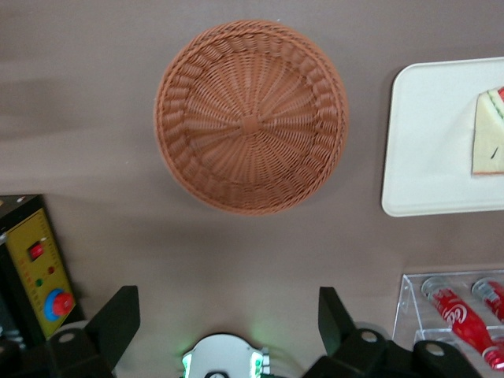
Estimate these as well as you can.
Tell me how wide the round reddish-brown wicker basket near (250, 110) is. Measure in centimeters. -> 28.7 cm.
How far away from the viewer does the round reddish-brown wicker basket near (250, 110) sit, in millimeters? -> 493 mm.
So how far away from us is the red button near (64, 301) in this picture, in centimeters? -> 58.5 cm.
